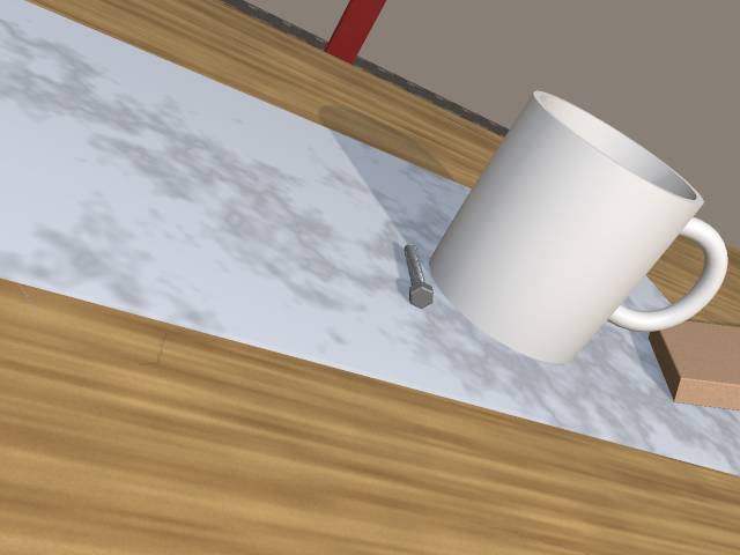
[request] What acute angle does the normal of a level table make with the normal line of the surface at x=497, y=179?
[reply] 89 deg
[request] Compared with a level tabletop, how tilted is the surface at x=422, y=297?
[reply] 90 deg
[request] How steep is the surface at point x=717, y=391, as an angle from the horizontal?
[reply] 90 deg
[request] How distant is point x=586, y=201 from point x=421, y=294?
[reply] 7.4 centimetres
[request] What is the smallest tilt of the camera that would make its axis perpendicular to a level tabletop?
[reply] 66 deg
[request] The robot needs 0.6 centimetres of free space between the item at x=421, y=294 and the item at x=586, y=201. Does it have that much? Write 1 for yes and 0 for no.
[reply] 1
